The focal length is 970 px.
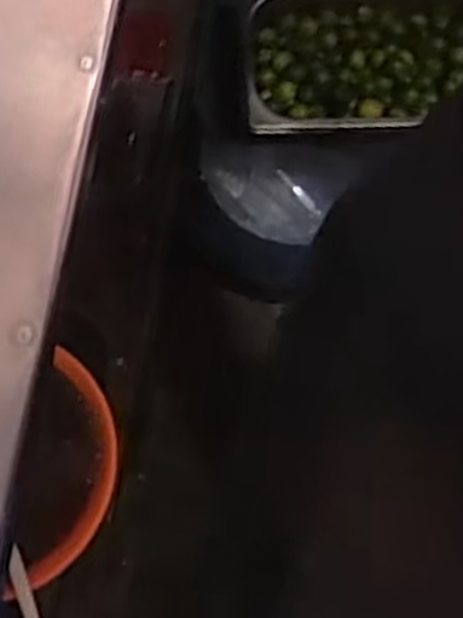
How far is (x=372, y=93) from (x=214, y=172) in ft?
0.983

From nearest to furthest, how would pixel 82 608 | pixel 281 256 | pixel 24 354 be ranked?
pixel 24 354
pixel 281 256
pixel 82 608

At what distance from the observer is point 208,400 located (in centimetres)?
148.3

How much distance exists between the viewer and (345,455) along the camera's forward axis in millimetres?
1505

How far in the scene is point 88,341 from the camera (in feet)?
3.039

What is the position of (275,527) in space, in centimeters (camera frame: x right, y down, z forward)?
(6.2, 31.1, 146.4)

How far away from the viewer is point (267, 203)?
1222mm

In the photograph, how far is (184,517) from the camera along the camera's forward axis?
1442 millimetres

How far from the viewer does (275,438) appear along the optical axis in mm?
1501

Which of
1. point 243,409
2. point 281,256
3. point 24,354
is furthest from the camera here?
point 243,409

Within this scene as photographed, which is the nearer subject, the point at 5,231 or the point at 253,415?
the point at 5,231

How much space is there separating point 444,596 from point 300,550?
8.23 inches

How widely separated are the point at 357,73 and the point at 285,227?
0.270 meters

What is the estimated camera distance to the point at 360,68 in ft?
3.282

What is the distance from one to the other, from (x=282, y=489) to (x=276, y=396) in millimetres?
135

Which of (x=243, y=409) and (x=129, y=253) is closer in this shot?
(x=129, y=253)

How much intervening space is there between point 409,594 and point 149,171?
2.627 ft

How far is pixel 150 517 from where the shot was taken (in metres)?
1.431

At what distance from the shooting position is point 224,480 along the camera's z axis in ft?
4.832

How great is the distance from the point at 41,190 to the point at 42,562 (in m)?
0.486

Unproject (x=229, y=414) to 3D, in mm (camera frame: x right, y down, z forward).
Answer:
(-5, 154, 1492)

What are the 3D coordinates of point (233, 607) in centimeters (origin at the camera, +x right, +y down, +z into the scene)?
(0.2, 40.9, 142.0)

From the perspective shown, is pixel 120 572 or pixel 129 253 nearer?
pixel 129 253
